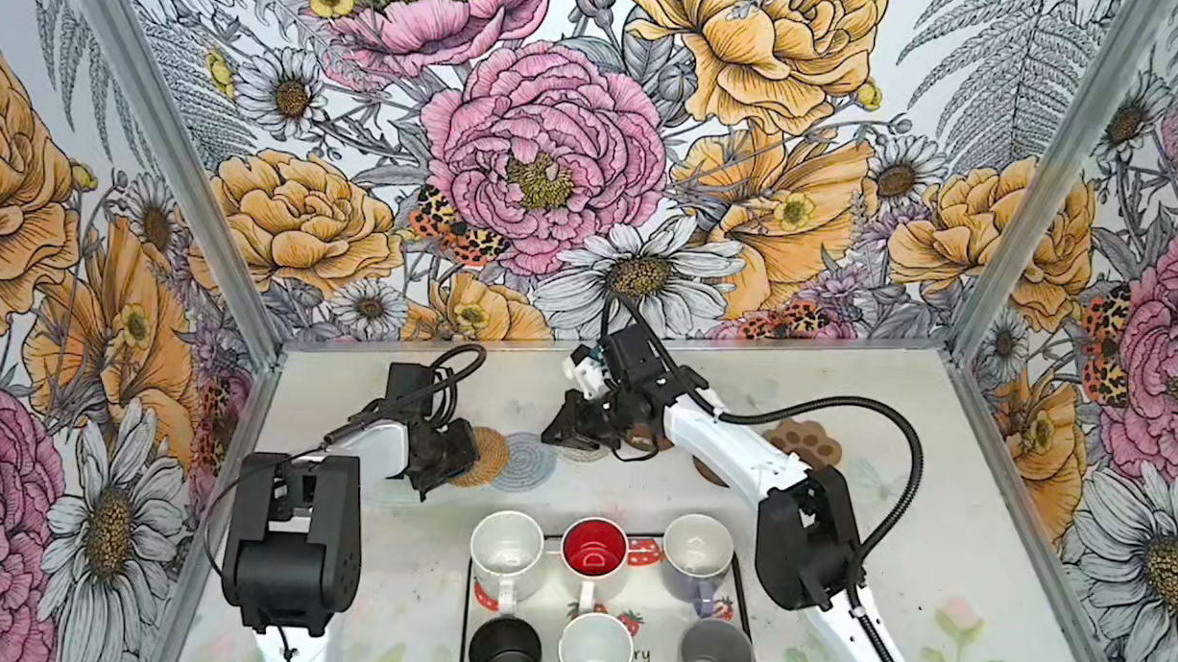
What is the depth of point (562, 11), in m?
0.885
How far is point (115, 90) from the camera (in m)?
0.890
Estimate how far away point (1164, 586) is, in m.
0.857
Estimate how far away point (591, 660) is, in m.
0.868
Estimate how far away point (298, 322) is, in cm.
126.2
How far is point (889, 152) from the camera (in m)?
1.024
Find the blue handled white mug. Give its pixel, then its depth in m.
(595, 650), 0.859 m
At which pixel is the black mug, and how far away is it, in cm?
(505, 659), 87.5 cm
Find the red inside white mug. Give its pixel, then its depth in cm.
(594, 550), 96.5 cm
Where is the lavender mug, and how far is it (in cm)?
(697, 553), 96.6 cm
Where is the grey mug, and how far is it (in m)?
(715, 659), 0.860 m
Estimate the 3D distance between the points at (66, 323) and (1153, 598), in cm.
128.6
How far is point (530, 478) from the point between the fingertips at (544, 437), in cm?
6.5
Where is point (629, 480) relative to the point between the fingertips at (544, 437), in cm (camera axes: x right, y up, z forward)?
12.3, -6.3, 1.6
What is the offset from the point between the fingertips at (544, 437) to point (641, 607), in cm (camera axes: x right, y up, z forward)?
13.1, -21.3, -12.3
